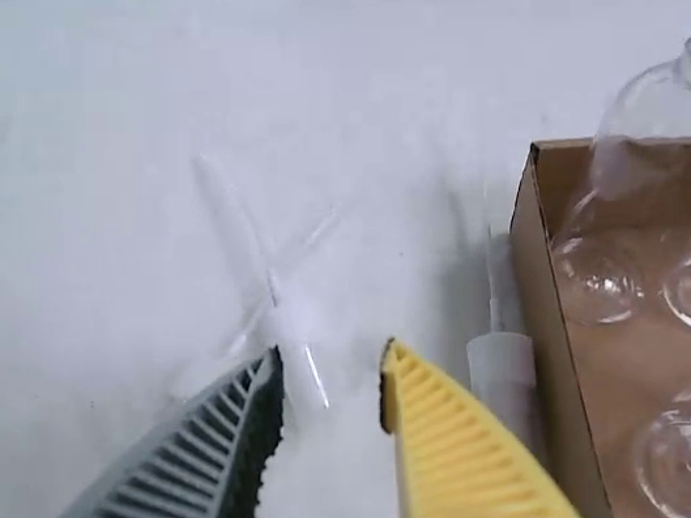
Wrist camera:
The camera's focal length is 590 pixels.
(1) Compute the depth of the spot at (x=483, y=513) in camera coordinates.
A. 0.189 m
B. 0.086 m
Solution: B.
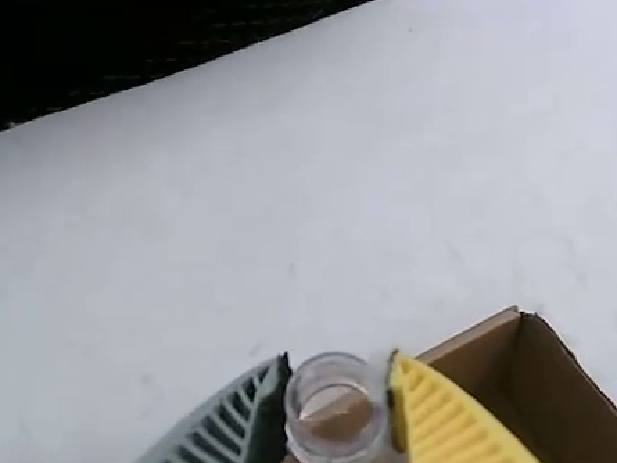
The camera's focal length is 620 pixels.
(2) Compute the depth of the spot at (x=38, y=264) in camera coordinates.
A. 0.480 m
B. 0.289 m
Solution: B.
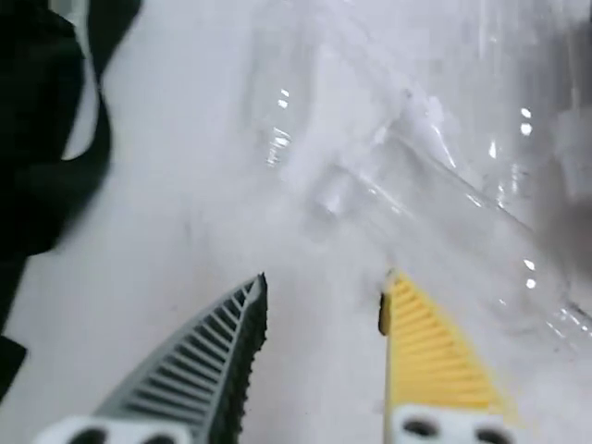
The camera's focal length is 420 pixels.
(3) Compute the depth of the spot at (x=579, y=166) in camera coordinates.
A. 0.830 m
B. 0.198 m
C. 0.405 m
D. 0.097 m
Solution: B.
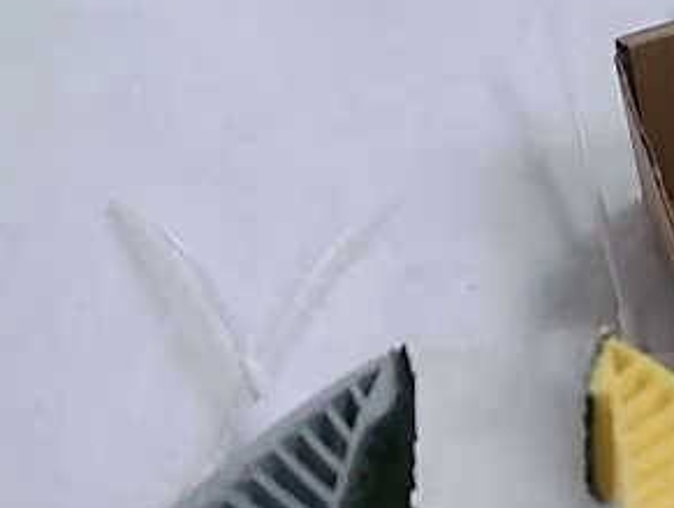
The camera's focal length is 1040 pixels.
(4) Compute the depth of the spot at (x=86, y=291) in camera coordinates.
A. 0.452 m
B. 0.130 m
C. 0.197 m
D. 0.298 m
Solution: D.
